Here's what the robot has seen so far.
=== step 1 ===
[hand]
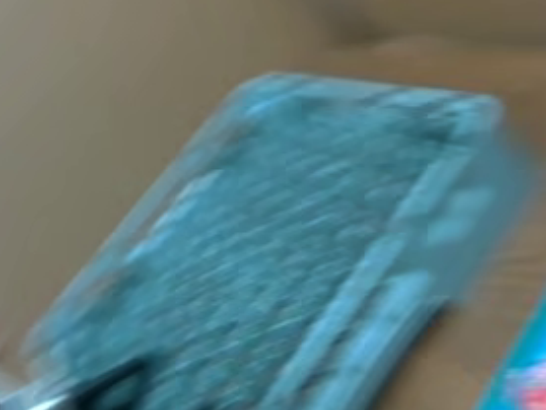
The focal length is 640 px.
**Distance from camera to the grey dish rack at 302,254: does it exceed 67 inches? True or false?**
false

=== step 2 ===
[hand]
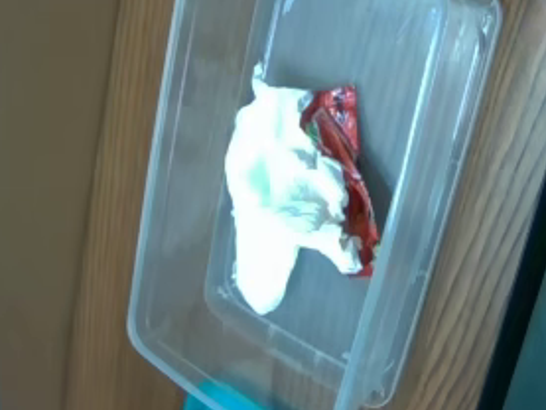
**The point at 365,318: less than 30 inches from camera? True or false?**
true

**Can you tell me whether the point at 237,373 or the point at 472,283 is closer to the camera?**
the point at 472,283

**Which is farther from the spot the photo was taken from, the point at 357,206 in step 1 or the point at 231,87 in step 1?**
the point at 231,87 in step 1

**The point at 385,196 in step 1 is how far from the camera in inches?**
29 inches

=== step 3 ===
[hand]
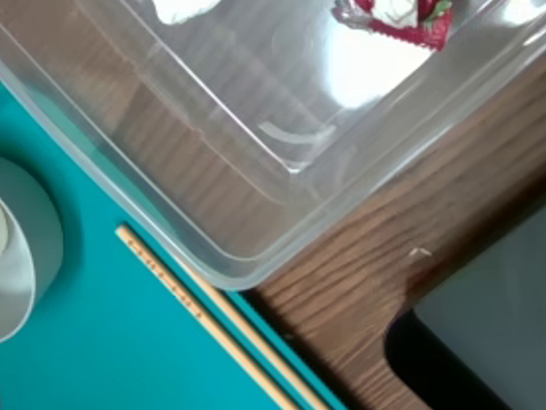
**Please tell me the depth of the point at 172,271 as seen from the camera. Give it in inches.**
15 inches

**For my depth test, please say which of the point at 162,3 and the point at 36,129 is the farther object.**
the point at 36,129

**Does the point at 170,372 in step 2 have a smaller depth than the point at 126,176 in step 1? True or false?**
true

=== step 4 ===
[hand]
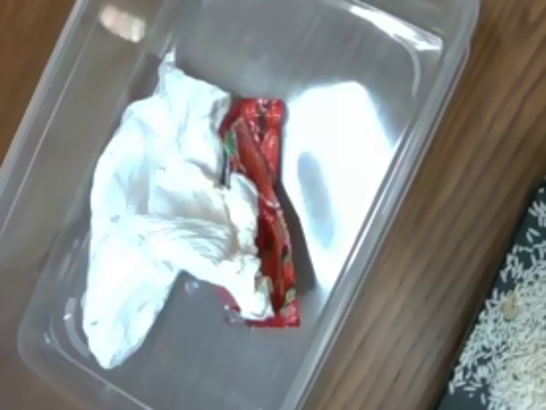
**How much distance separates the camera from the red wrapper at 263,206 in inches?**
15 inches

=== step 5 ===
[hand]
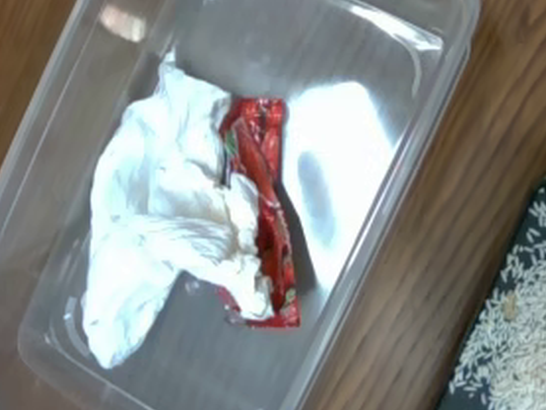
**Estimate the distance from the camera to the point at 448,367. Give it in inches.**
15 inches

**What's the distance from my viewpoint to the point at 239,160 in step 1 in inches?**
39 inches

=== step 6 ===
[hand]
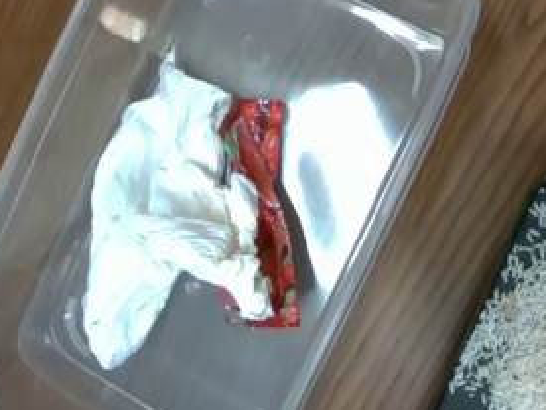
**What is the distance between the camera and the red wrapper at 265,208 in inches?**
15 inches

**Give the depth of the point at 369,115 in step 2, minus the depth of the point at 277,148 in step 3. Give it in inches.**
5 inches

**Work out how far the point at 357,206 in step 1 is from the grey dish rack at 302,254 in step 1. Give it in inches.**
3 inches

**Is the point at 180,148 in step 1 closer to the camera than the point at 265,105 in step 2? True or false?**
false

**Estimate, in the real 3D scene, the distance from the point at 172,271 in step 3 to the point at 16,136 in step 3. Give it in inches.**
5 inches

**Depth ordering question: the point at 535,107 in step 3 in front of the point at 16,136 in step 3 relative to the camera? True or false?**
true

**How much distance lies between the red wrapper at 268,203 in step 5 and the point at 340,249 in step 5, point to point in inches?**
2 inches

